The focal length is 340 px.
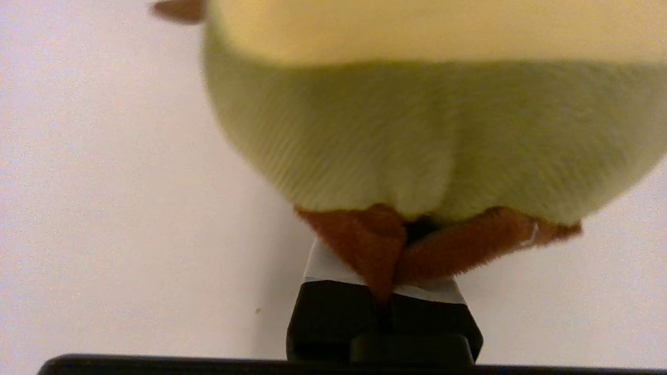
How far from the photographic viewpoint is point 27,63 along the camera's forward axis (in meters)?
0.171

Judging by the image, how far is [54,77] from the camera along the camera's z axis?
0.558ft

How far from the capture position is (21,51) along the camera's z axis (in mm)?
171
